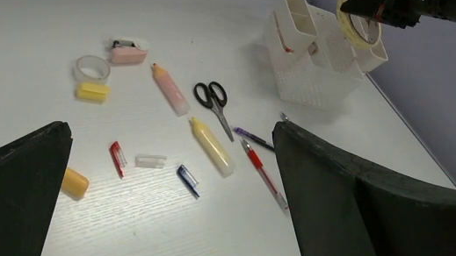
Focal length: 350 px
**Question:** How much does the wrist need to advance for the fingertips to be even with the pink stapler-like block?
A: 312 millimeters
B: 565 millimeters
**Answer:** A

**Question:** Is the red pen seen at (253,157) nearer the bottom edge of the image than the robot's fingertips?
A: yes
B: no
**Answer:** A

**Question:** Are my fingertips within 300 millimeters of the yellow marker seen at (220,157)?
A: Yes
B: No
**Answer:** B

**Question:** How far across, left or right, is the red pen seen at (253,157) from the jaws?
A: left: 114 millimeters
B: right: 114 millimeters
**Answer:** B

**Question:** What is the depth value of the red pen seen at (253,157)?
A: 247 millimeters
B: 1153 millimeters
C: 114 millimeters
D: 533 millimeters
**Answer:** D

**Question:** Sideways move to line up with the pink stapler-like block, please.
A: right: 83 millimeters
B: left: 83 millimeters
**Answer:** B

